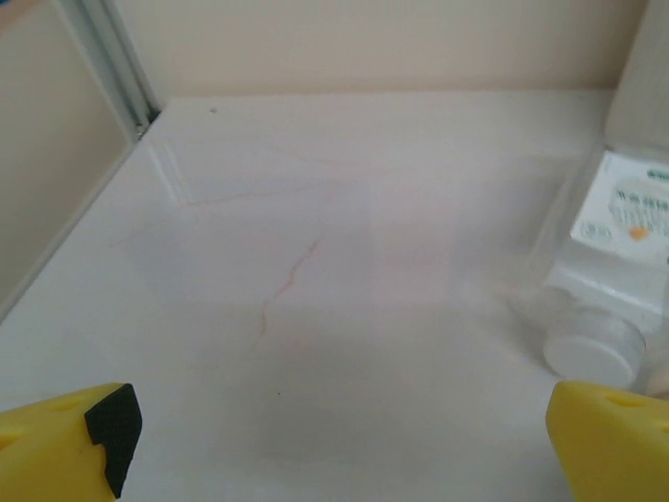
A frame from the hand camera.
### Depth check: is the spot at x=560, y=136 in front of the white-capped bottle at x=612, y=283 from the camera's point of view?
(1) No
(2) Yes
1

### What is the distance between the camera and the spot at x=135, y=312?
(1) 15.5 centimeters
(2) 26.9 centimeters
2

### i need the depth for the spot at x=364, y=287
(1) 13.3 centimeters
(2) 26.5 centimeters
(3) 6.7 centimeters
2

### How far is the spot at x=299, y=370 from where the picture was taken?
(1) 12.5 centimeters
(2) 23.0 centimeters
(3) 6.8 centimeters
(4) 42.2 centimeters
2

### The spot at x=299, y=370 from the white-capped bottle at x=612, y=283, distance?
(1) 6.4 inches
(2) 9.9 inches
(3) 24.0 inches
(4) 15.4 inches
1

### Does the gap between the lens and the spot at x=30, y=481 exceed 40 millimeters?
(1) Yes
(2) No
1

